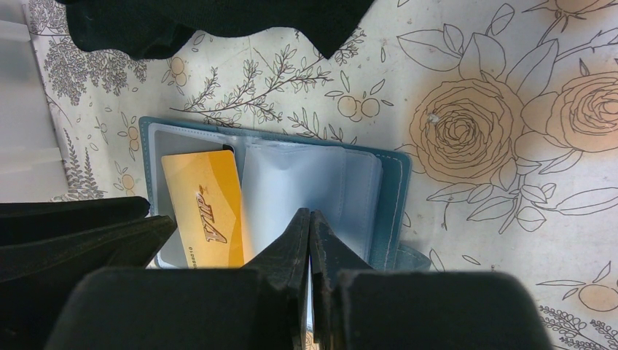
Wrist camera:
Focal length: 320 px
How far left or right should I steer the arm to line up with the gold VIP card at pixel [200, 173] in m?
0.058 meters to the left
What distance along the pointing axis separates the jaws from the gold VIP card at pixel [200, 173] in m?
0.026 meters
